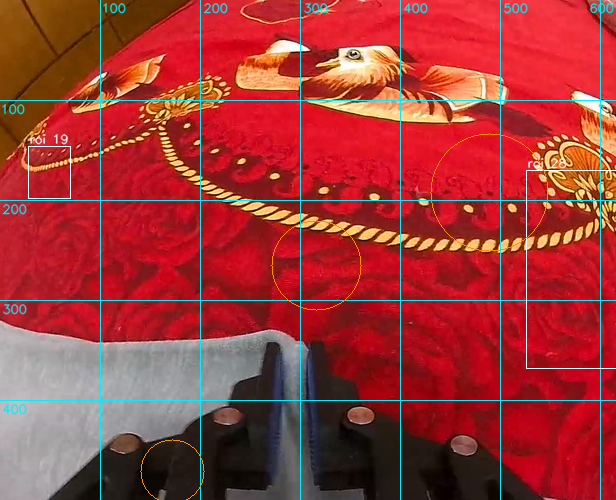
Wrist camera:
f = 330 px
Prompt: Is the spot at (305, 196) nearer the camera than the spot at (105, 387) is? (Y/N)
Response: N.

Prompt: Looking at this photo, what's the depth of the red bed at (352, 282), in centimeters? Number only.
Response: 13.2

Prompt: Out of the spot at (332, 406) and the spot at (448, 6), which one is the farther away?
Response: spot at (448, 6)

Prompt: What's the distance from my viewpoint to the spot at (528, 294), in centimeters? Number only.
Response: 11.6

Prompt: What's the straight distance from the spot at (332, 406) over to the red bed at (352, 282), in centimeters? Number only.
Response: 6.0

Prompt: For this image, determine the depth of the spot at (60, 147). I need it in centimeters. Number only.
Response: 25.6

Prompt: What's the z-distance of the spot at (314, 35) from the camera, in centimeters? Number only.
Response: 27.0

